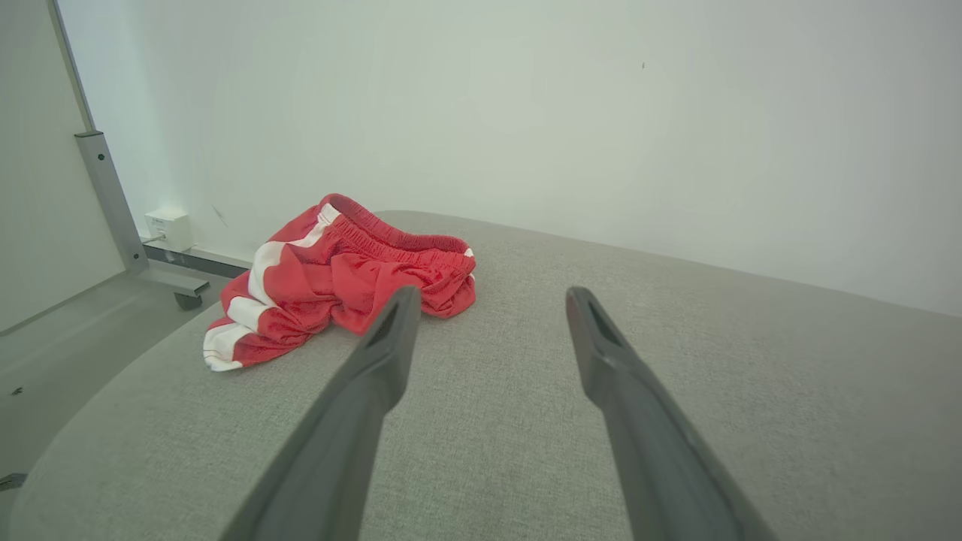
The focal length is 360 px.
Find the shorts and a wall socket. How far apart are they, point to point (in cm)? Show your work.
Shorts: at (338, 279), depth ≈ 28.1 cm
Wall socket: at (169, 226), depth ≈ 83.6 cm
Gap in the image plane ≈ 64.7 cm
Depth gap = 83.6 - 28.1 = 55.5 cm
Distance = √(gap in the image plane² + depth gap²) = √(64.7² + 55.5²) = 85.2 cm
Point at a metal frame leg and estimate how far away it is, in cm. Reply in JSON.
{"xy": [106, 196], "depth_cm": 66.5}
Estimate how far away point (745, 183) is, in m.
0.60
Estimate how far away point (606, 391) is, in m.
0.08
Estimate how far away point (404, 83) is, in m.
0.64
